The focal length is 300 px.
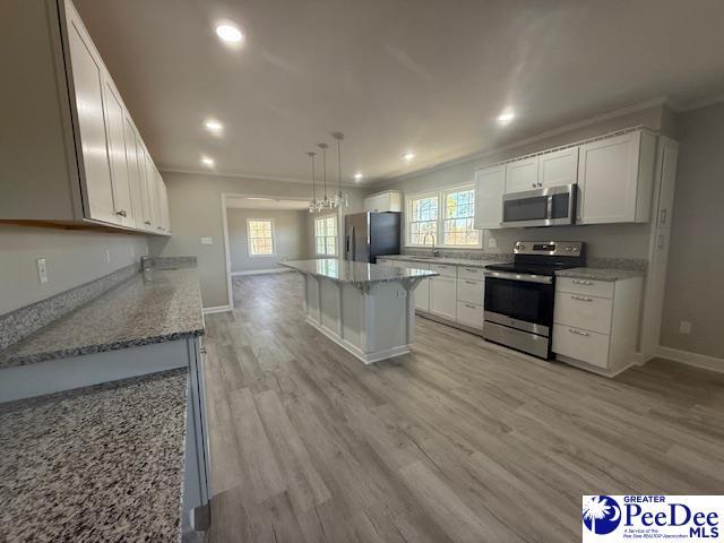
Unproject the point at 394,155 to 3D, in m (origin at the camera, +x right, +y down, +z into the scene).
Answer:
(0.47, -1.69, 4.32)

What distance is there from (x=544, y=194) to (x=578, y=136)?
2.41 ft

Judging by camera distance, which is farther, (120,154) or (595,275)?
(595,275)

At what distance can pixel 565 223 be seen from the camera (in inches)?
119

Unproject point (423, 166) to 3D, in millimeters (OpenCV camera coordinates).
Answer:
(1031, -1749, 4957)

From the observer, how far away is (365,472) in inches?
64.1

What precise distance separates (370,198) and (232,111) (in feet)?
12.0

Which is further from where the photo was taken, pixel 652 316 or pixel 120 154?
pixel 652 316

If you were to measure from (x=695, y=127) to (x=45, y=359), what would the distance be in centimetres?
475

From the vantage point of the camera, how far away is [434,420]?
2.06 meters

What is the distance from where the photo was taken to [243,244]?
9961mm

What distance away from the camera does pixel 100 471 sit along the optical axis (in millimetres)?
655

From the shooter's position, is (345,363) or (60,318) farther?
(345,363)

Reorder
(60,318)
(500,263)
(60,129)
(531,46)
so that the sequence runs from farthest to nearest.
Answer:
(500,263) → (531,46) → (60,318) → (60,129)

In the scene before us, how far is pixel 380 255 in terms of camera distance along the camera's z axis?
5543 millimetres

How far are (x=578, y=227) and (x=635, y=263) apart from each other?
603 mm

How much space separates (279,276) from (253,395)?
741cm

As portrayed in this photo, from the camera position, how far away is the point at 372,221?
17.8 ft

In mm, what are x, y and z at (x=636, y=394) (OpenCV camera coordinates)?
(2177, 974, 2354)

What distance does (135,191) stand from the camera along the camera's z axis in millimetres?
2049

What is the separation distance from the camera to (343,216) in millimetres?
6258

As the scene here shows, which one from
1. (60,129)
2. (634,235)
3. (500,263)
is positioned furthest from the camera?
(500,263)

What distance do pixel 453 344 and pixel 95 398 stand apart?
3.19 metres
